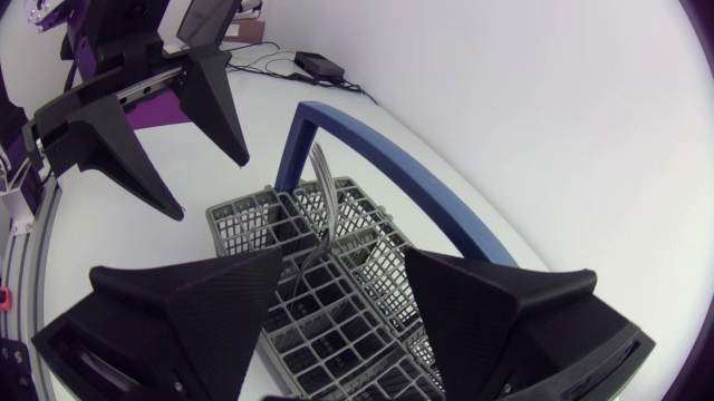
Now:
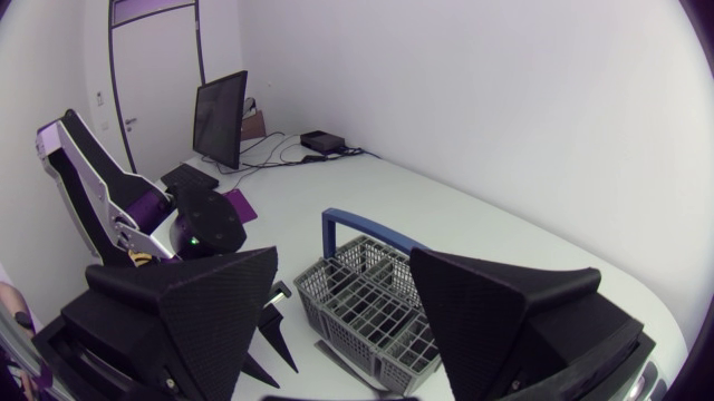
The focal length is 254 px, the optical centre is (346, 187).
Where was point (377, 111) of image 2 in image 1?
[394, 52]
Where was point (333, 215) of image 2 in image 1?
[318, 111]
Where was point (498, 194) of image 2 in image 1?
[501, 194]
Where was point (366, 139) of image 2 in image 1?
[366, 79]
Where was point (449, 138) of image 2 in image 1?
[468, 110]
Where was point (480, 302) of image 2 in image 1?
on the gripper
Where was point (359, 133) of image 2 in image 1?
[361, 70]
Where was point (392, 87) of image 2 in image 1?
[423, 32]
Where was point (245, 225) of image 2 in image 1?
[192, 123]
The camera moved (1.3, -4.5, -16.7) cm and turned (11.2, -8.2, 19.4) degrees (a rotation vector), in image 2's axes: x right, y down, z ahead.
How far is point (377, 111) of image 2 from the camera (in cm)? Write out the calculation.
In image 1: (394, 52)
Lens distortion: too large to triangulate
Estimated depth ≈ 99.0 cm
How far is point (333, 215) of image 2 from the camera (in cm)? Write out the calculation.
In image 1: (318, 111)
Lens distortion: small
With the camera's turn undone = (318, 111) rotated by (-11.2, 8.2, -19.4) degrees = (340, 169)
Parallax in y = 169 − 215 = -46 px
Pixels from centre = 169 − 187 = -18 px
Depth = (focal length × move down − pixels from centre × move ahead) / parallax = (254 × (-4.5) − (-18) × (-16.7)) / (-46) = (-1143 − 300.6) / (-46) = -1443.6 / (-46) = 31.4 cm
